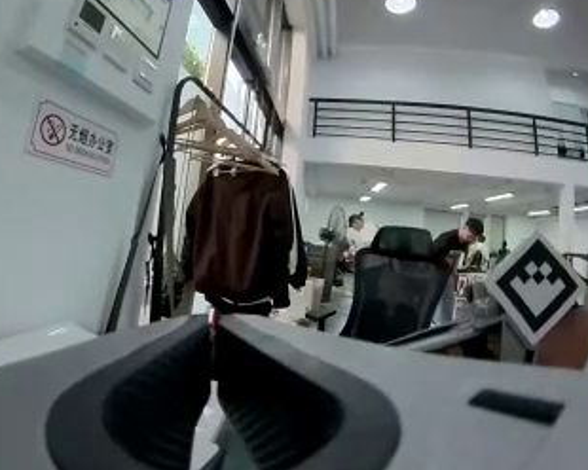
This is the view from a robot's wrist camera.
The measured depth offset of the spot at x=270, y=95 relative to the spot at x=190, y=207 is 177 cm.
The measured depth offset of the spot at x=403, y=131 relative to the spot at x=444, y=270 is 398 cm.
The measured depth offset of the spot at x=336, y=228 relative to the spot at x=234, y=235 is 276 cm.
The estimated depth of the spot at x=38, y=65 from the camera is 33 cm.
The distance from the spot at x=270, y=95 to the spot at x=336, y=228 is 203 cm.
